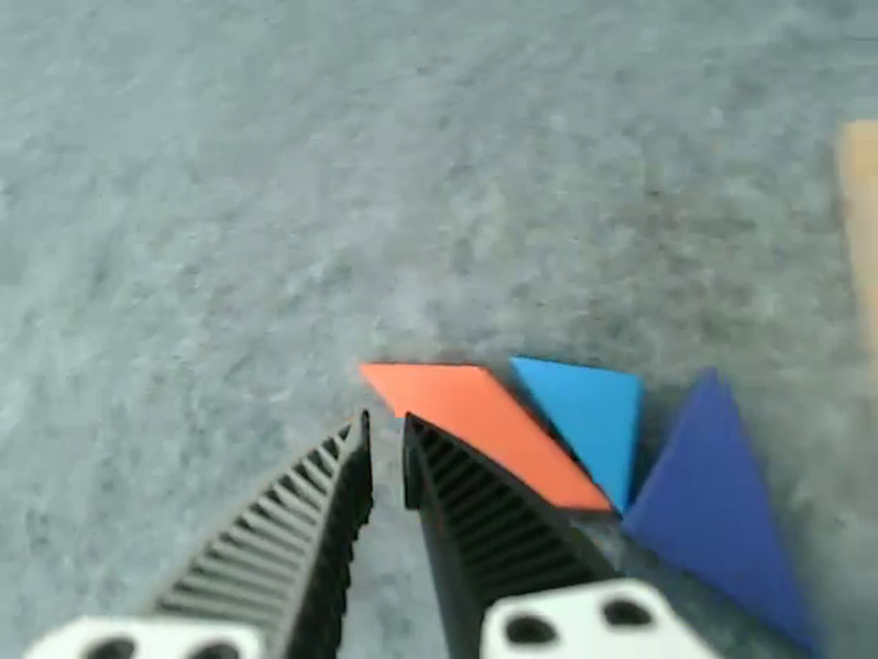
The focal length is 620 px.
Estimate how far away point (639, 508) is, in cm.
14.4
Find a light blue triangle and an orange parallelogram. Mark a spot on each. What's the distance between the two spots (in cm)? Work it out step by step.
Light blue triangle: at (589, 411), depth ≈ 15.3 cm
Orange parallelogram: at (482, 426), depth ≈ 15.7 cm
Difference across the image ≈ 2.7 cm
Depth difference = 15.7 − 15.3 = 0.4 cm
Straight-line distance = √(difference across the image² + depth difference²) = √(2.7² + 0.4²) = 2.7 cm
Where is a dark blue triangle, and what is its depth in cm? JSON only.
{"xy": [714, 507], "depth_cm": 14.2}
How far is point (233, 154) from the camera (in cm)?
20.9
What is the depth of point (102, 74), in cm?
23.3
